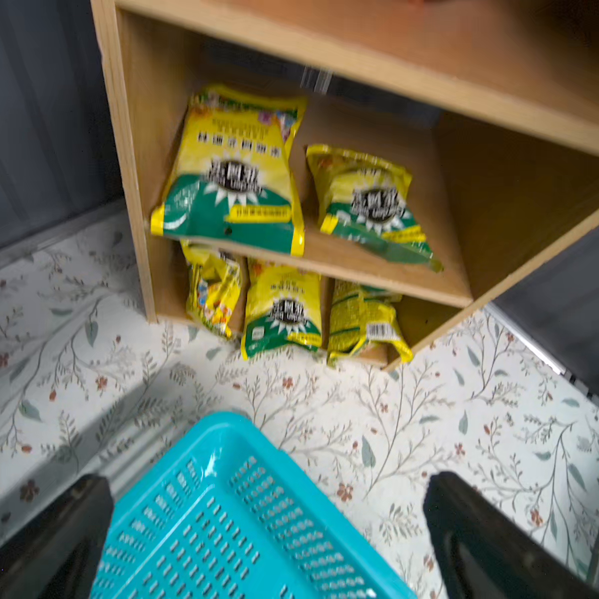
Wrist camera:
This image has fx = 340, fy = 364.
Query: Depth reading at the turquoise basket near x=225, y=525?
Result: 325mm
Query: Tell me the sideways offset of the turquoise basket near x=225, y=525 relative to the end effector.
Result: 36mm left
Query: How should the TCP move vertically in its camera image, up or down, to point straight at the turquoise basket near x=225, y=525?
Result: down
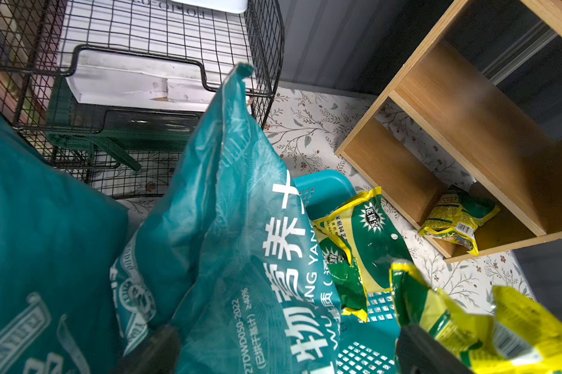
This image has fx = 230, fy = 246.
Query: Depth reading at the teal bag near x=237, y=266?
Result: 150mm
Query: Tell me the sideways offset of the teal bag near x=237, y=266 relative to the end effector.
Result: 30mm left
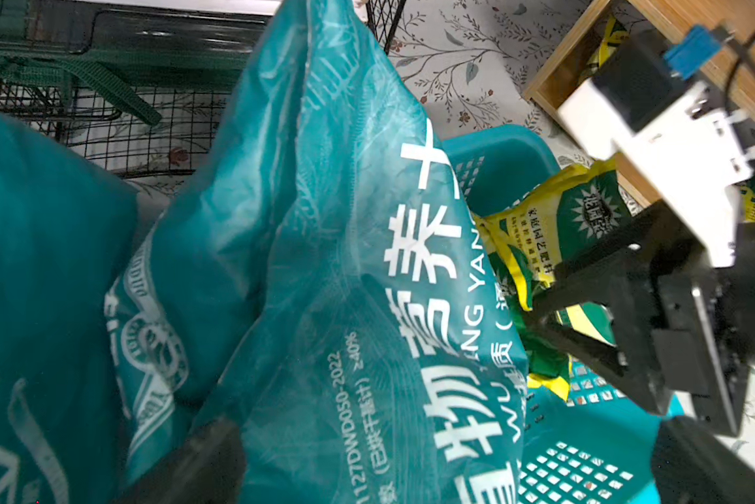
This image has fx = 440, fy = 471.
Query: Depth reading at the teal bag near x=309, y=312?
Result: 147mm
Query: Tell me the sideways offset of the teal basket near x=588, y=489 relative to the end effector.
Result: 99mm right
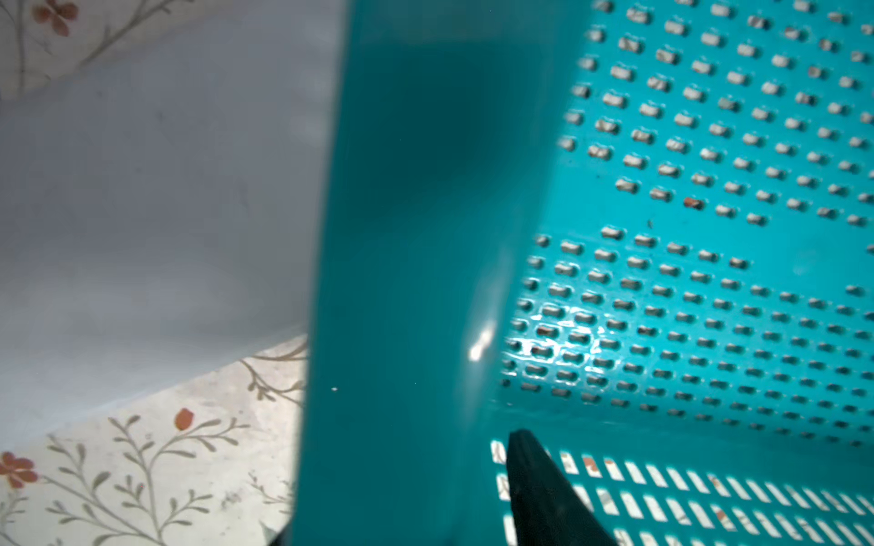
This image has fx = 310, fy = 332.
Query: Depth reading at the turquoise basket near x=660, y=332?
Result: 134mm
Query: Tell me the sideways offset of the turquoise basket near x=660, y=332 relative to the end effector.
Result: 98mm right
